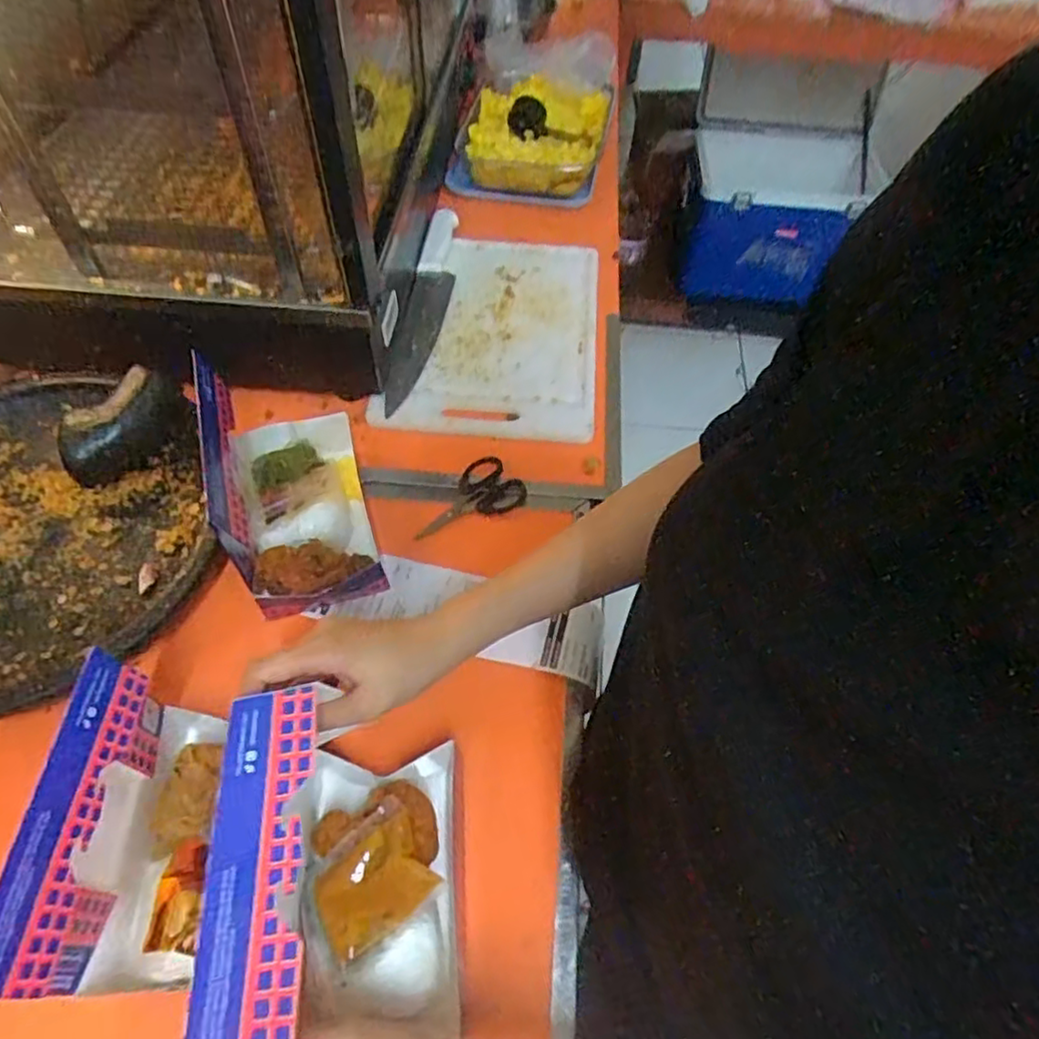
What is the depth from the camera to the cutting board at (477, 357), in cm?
82.6
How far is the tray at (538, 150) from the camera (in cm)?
100.7
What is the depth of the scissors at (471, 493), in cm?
67.6
